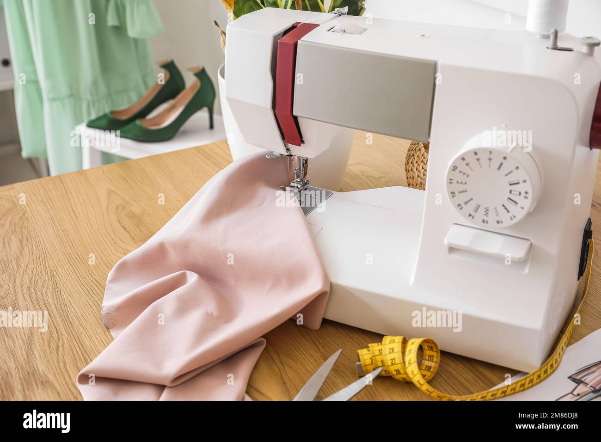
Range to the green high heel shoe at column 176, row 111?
~152.4 cm
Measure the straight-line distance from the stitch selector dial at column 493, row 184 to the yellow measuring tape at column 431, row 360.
~16.4 cm
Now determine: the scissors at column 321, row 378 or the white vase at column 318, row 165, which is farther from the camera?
the white vase
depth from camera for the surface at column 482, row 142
~71.7 cm
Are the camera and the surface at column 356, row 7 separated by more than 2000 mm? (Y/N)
N
